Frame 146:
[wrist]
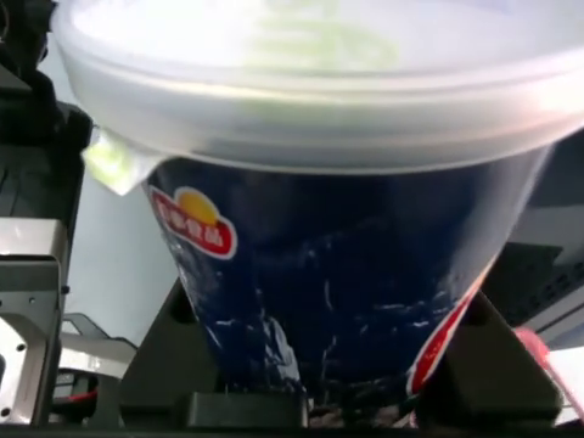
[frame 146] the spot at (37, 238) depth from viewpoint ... 16.5 inches
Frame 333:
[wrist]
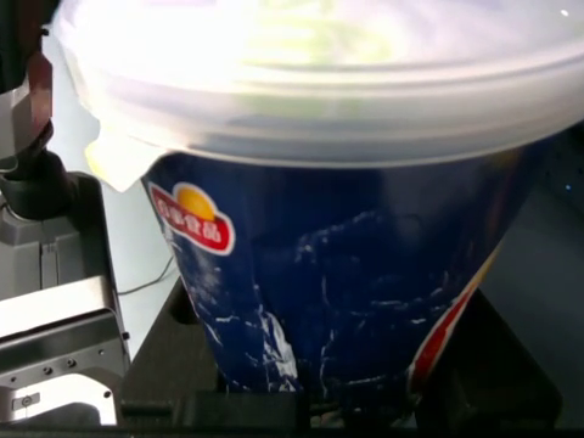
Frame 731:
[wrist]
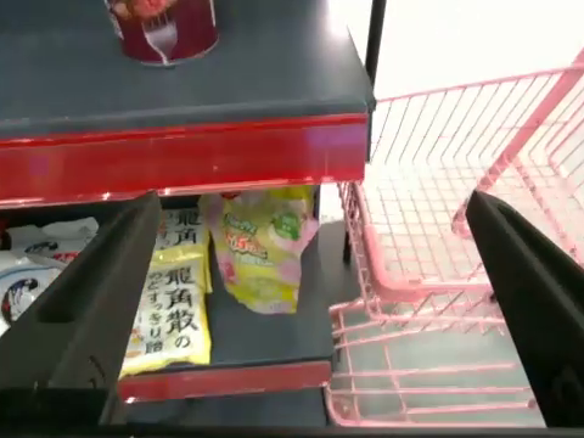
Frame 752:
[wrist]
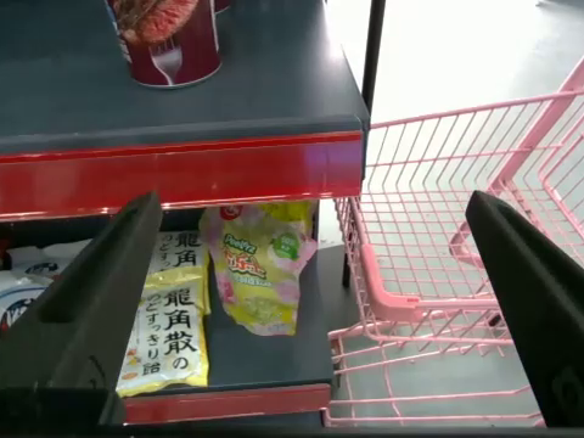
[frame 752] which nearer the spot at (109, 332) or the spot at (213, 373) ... The spot at (109, 332)
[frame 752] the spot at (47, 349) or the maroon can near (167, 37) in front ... The spot at (47, 349)
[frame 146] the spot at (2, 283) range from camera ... 15.8 inches
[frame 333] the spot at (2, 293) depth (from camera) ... 18.7 inches
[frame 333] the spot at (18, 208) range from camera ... 20.5 inches
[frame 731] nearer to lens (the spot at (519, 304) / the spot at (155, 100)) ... The spot at (519, 304)
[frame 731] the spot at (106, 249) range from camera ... 3.8 inches
